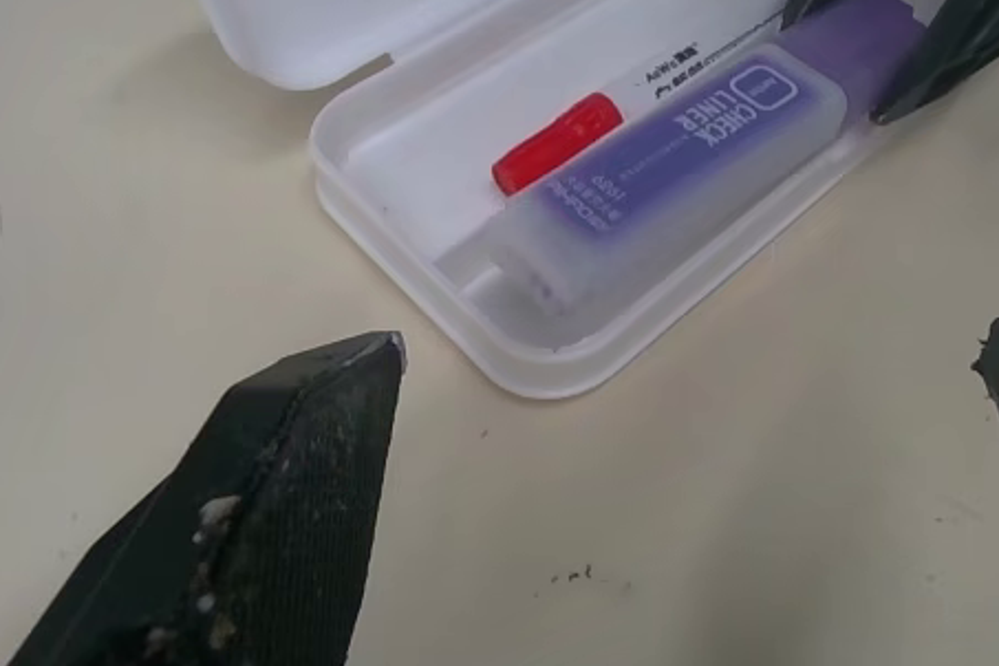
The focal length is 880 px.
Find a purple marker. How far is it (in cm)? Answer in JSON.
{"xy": [603, 226], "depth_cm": 18.0}
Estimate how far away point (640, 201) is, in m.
0.183
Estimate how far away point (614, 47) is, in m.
0.247
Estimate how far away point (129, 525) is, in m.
0.063
